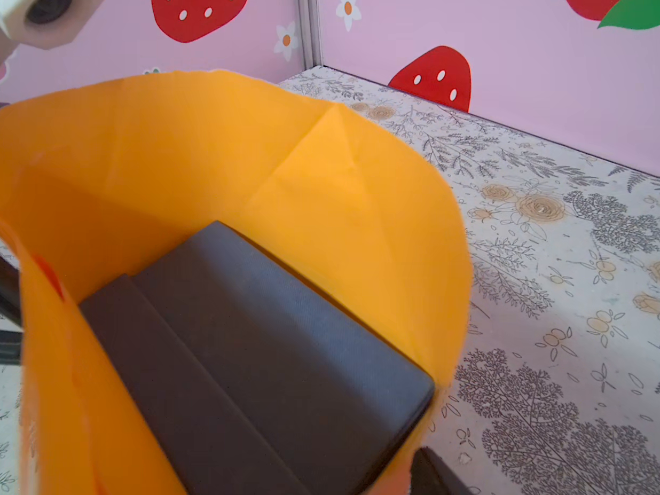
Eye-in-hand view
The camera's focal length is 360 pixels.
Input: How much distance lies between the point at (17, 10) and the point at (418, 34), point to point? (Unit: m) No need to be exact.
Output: 0.56 m
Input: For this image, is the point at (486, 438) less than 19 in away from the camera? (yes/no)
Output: yes
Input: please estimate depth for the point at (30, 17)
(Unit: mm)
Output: 121 mm
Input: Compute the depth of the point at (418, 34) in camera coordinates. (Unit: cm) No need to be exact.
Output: 57 cm
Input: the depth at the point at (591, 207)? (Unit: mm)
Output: 372 mm
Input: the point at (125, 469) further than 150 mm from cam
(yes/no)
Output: no
